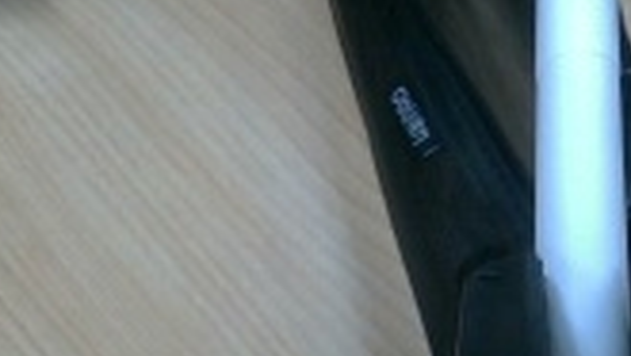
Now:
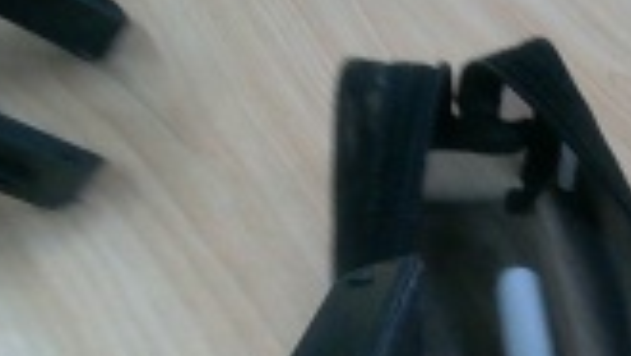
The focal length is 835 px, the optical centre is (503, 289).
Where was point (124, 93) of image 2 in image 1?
out of view
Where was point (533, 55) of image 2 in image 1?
out of view
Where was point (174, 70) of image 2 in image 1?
out of view
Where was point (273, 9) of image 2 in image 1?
out of view
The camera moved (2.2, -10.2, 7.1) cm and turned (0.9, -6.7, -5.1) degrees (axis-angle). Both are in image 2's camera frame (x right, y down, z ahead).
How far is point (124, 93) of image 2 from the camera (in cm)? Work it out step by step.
Match in image 1: out of view, so can't triangulate
Depth by eye ≈ 28.6 cm
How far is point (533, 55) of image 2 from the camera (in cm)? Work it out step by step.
Match in image 1: out of view, so can't triangulate
Depth by eye ≈ 21.7 cm
